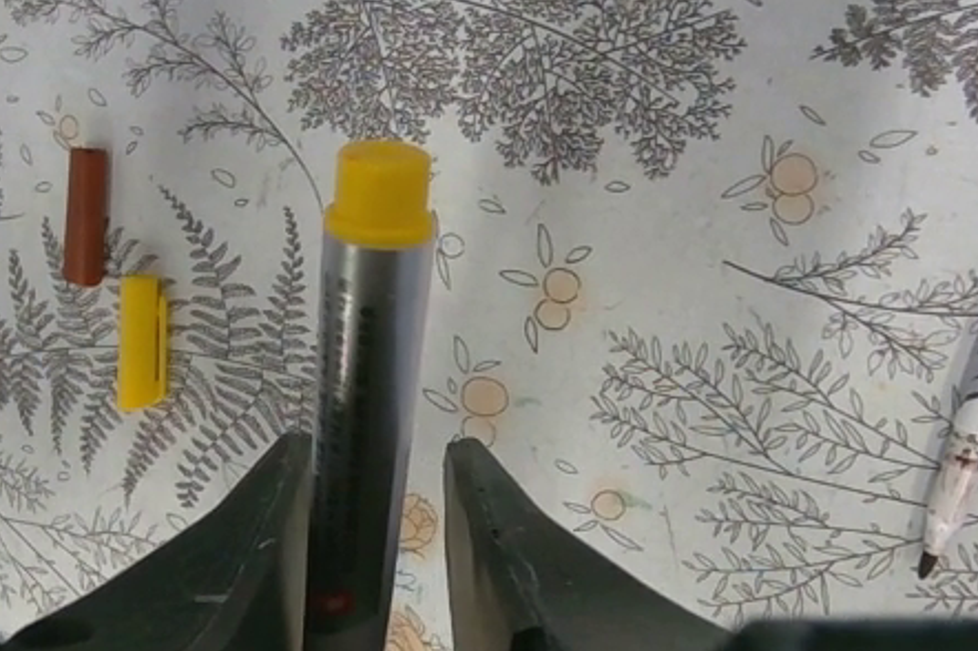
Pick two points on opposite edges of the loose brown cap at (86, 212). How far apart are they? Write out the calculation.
Real size ≈ 4.1 cm
Endpoints: (82, 284), (90, 147)
Size in pixels = √((90 − 82)² + (284 − 147)²) = 137 px
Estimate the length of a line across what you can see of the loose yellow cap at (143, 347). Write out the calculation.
Real size ≈ 4.2 cm
Endpoints: (141, 411), (147, 274)
Size in pixels = √((147 − 141)² + (411 − 274)²) = 137 px
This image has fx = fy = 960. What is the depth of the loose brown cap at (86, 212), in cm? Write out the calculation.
Depth = focal length × real size ÷ size in pixels = 960 × 4.1 ÷ 137 = 28.7 cm
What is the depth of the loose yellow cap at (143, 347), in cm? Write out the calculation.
Depth = focal length × real size ÷ size in pixels = 960 × 4.2 ÷ 137 = 29.4 cm
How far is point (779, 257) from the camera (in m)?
0.227
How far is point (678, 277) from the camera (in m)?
0.236
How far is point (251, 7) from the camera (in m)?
0.271
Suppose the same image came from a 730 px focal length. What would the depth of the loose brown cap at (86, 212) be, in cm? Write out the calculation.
Depth = focal length × real size ÷ size in pixels = 730 × 4.1 ÷ 137 = 21.8 cm
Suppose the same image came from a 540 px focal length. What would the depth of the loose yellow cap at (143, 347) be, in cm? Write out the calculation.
Depth = focal length × real size ÷ size in pixels = 540 × 4.2 ÷ 137 = 16.6 cm
